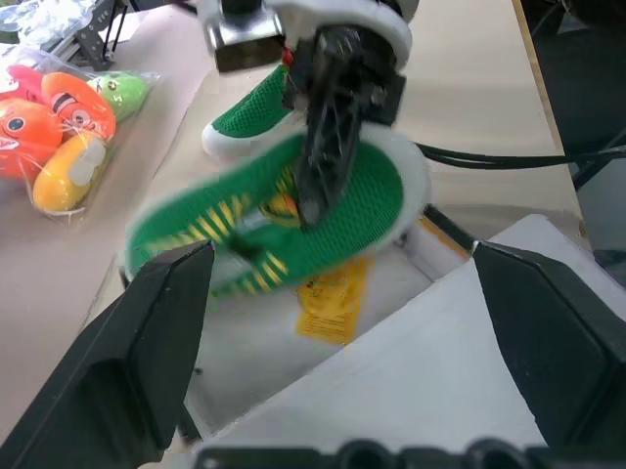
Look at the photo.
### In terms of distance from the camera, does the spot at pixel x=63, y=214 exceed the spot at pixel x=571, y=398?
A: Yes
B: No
A

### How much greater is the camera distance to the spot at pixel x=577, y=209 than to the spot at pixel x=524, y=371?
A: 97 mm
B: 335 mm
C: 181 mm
C

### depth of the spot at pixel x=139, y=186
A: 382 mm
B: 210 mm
A

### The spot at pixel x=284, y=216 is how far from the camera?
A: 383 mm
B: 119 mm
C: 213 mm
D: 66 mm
C

